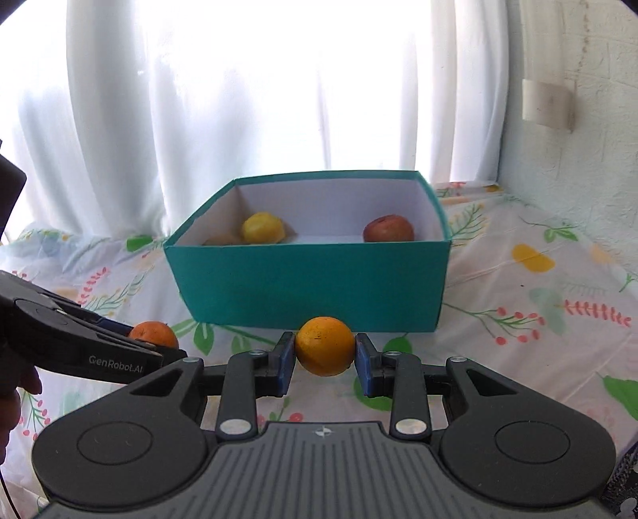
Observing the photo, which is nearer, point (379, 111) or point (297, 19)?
point (297, 19)

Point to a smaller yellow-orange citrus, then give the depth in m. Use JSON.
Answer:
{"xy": [324, 345], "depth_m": 0.121}

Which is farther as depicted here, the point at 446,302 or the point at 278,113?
the point at 278,113

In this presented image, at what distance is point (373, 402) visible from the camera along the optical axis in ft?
0.771

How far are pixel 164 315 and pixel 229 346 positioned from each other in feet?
0.395

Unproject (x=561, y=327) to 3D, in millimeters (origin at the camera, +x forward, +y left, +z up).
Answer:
(263, -281, -70)

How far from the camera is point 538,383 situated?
216mm

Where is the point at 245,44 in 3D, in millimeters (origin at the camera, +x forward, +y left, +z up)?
(368, 126, 361)

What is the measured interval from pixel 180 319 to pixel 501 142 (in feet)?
2.377

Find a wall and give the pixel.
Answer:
[578,140]

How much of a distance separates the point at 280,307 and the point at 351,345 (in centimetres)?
18.0

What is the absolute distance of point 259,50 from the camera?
14.94 inches

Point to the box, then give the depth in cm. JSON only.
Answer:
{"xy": [311, 288], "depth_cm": 27.4}

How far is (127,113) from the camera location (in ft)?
1.242

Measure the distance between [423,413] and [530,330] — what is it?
0.298m

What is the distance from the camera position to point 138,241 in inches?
20.01

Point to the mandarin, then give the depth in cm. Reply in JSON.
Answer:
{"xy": [156, 333], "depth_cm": 18.9}

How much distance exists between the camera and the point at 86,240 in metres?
0.468

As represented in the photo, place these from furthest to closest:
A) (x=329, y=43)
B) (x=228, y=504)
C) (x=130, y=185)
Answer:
(x=130, y=185) → (x=329, y=43) → (x=228, y=504)

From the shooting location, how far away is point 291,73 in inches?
16.33

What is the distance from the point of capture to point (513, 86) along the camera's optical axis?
0.441 metres
